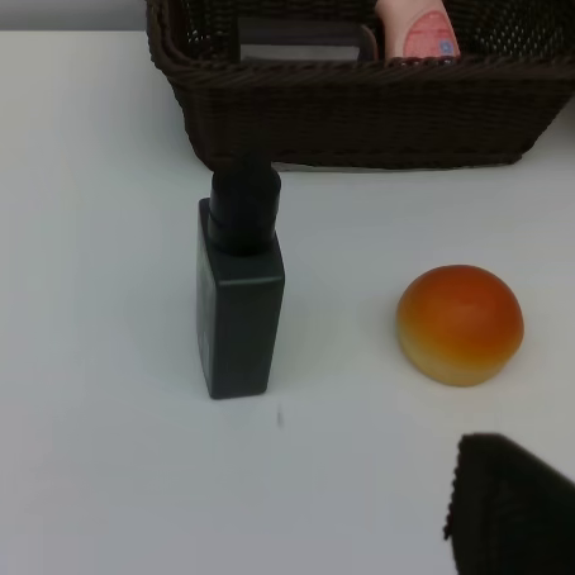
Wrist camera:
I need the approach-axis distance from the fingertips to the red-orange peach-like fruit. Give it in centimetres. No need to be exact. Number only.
27

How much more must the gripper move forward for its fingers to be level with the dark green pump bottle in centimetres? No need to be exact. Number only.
22

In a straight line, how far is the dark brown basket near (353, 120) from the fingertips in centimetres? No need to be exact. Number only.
41

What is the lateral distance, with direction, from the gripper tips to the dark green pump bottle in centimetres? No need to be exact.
right 2

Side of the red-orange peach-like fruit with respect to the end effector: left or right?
right

